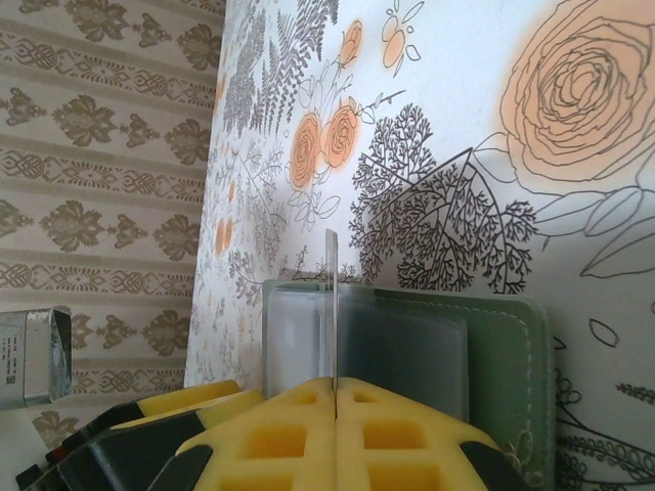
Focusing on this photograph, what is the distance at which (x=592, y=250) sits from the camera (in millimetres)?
71

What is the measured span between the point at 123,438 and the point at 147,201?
485mm

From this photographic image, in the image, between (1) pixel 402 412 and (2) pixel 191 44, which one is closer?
(1) pixel 402 412

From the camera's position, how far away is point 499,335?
0.080 m

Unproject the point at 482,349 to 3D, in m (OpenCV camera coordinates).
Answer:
(0.032, 0.022, 0.083)

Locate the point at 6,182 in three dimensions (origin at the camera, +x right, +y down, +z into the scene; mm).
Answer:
(-408, -79, 498)

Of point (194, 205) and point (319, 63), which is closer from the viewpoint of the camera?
point (319, 63)

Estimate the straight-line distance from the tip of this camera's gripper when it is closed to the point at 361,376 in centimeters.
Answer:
3.3

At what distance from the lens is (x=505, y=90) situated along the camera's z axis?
0.303ft

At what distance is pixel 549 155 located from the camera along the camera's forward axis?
81 mm

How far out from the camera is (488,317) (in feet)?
0.271

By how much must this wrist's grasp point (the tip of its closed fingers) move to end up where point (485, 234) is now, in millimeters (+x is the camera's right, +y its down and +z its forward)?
(35, -38, 0)

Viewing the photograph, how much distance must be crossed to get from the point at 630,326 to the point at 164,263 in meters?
0.593

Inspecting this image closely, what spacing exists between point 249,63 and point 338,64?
20.7 centimetres

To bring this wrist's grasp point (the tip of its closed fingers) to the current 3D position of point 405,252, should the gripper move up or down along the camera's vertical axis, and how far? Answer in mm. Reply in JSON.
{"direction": "up", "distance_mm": 33}

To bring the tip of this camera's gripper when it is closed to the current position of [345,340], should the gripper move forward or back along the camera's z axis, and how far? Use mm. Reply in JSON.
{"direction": "forward", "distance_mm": 44}

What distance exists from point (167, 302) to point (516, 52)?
0.583 m

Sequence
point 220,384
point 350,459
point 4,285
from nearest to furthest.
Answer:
1. point 350,459
2. point 220,384
3. point 4,285

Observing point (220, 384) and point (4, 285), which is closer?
point (220, 384)

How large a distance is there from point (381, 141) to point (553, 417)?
0.324 ft

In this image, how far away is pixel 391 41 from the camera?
14.0 centimetres

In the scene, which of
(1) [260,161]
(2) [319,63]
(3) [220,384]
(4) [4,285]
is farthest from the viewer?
(4) [4,285]

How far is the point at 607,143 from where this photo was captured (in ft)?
0.231

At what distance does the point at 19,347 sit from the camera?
170mm

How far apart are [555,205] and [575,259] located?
12 mm

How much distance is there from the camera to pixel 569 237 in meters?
0.075

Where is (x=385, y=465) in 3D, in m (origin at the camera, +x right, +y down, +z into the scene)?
(0.008, 0.032, 0.058)
